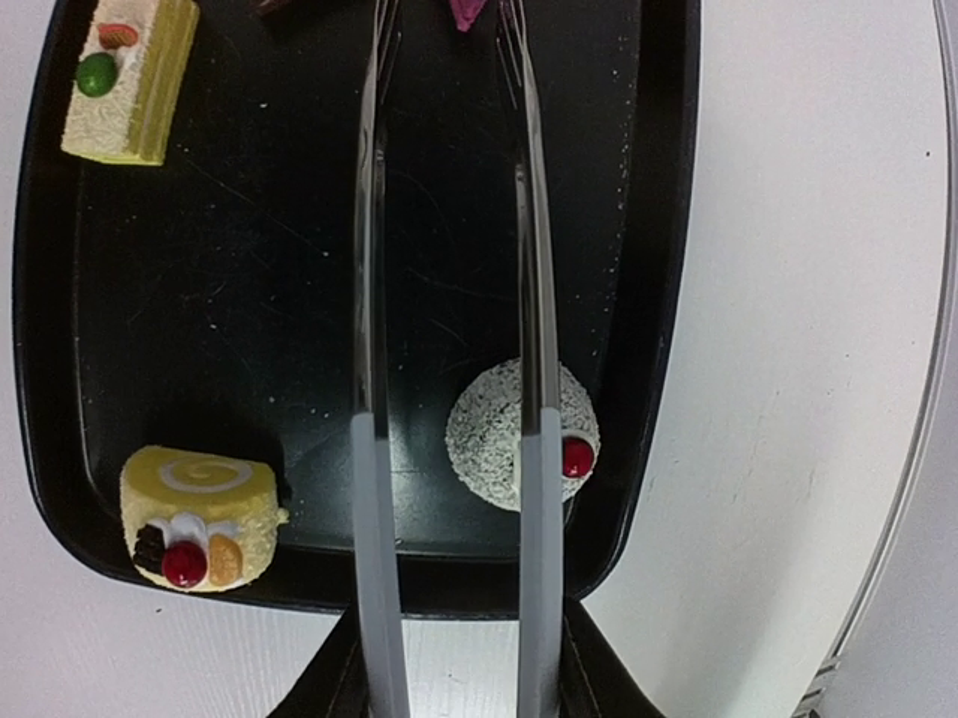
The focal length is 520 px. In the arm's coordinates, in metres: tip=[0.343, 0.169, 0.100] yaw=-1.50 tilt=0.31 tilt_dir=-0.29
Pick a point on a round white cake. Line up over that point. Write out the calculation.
Round white cake: at (482, 440)
Where the gripper would land: (434, 452)
Error right in the picture ~ 0.015 m
Error up in the picture ~ 0.014 m
Picture right, in the arm's axes = (cos(yaw), sin(yaw)) = (cos(-1.50), sin(-1.50)) = (0.071, -0.997)
Picture up, in the arm's axes = (-sin(yaw), cos(yaw)) = (0.997, 0.071)
Move = error right * picture right + error up * picture up = 0.015 * (0.071, -0.997) + 0.014 * (0.997, 0.071) = (0.015, -0.014) m
Target = tip + move = (0.343, 0.169) + (0.015, -0.014) = (0.358, 0.155) m
Length of the move = sqrt(0.015**2 + (-0.014)**2) = 0.021 m
Lined up before the move (within 0.02 m)? 0.021 >= 0.02, so no
